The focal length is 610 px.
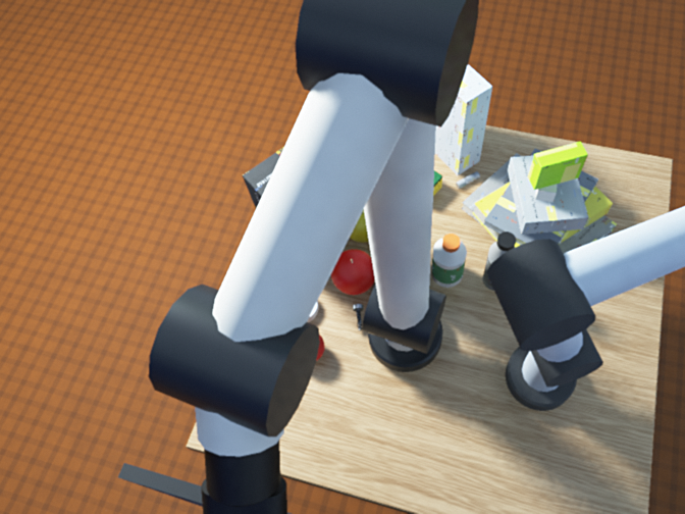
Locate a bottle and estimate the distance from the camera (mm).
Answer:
(449, 261), 1035 mm

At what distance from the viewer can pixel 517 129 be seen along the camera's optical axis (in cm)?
207.5

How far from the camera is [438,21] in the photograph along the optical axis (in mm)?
397

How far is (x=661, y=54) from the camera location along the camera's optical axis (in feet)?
7.125

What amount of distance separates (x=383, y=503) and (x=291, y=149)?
0.687 meters

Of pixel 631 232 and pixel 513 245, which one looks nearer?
pixel 631 232

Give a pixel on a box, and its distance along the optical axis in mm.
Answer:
(545, 212), 1037 mm

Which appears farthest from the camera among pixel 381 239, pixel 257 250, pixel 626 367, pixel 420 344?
pixel 626 367

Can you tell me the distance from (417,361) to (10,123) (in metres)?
1.955

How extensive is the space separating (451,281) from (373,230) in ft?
1.496

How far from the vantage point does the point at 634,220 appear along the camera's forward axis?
1.140m

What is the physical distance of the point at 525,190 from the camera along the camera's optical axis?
1.061m

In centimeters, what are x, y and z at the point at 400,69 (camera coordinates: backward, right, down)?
(-41.1, 3.9, -12.6)

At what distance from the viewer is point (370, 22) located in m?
0.409

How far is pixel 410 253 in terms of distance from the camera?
27.42 inches

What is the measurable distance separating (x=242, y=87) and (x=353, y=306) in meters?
1.430

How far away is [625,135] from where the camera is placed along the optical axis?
79.62 inches

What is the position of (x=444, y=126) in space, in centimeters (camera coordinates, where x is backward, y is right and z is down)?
(-115.3, 19.5, -24.7)
